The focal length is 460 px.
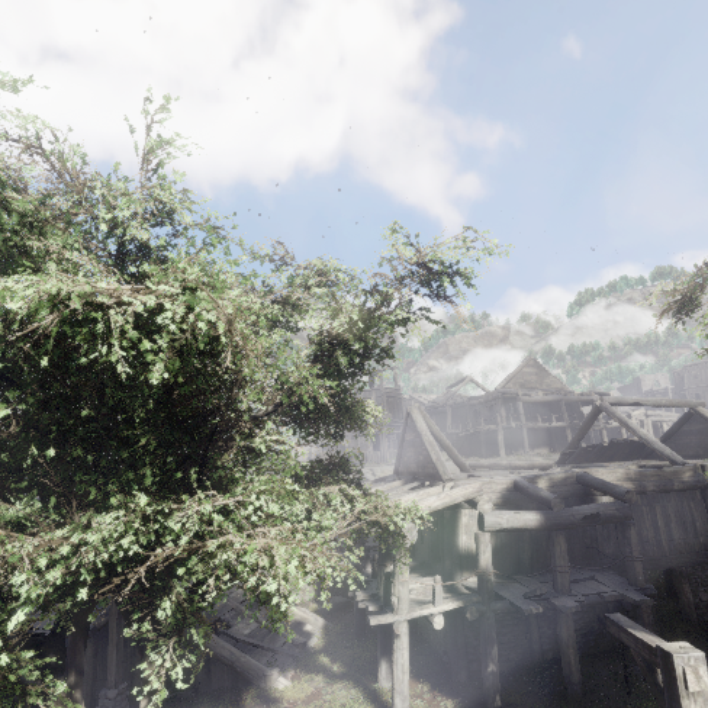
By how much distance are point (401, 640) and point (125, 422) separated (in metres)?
9.06

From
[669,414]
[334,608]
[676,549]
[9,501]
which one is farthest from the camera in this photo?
[669,414]

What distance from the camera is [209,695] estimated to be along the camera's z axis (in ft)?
47.7

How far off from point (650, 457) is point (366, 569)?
17.4m

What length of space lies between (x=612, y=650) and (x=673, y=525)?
4756 mm

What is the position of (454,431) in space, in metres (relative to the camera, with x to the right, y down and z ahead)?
(8.92, 7.03, 40.15)

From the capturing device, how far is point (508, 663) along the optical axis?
44.6 feet

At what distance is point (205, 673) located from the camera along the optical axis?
15.1m

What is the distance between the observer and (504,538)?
48.4ft

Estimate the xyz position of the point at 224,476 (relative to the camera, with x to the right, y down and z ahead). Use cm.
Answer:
(-187, 182, 675)

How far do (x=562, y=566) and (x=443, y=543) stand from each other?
393 centimetres

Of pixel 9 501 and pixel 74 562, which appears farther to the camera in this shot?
pixel 9 501

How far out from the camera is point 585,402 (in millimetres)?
43444

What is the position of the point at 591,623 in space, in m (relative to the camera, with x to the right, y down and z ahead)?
(7.67, 8.75, 14.30)

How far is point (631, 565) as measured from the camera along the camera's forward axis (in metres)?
12.8

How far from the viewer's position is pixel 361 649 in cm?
1595

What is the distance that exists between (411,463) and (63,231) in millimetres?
17383

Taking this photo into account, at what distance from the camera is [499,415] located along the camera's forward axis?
38243 mm

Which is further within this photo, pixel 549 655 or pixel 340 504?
pixel 549 655

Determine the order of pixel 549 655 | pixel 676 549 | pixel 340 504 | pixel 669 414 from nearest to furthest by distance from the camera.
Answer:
pixel 340 504 → pixel 549 655 → pixel 676 549 → pixel 669 414

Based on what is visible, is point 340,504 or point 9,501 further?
point 340,504

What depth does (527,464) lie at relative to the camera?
22.6 m

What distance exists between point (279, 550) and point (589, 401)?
131 ft
